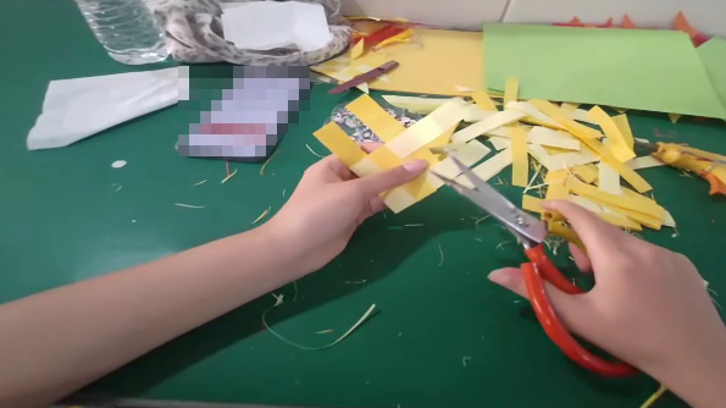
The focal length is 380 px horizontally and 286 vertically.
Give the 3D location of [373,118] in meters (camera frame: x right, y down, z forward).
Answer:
(0.006, -0.080, 0.269)

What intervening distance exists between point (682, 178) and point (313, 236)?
0.37 meters

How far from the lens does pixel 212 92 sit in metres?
0.43

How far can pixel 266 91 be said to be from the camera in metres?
0.42

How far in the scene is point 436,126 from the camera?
10.15 inches

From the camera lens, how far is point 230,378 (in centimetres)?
26.5

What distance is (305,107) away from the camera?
16.63 inches

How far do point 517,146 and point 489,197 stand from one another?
0.16 metres

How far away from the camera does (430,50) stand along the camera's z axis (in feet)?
1.56

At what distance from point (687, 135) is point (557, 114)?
0.16 m

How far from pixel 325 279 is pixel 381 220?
0.07 meters

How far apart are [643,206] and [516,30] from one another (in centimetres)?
37.2

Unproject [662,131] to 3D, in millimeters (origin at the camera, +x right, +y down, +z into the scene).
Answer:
(349, -103, 392)

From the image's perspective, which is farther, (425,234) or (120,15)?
(120,15)

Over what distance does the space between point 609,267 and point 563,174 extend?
157 millimetres

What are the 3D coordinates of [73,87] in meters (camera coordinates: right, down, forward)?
(-0.297, -0.160, 0.416)

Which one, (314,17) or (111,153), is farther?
(314,17)

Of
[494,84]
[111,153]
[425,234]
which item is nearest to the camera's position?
[425,234]

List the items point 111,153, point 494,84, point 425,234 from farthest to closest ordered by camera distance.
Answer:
point 494,84
point 111,153
point 425,234

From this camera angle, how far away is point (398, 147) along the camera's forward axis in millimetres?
276

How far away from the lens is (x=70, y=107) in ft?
1.31

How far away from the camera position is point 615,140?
0.36 meters

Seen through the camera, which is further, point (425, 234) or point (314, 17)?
point (314, 17)
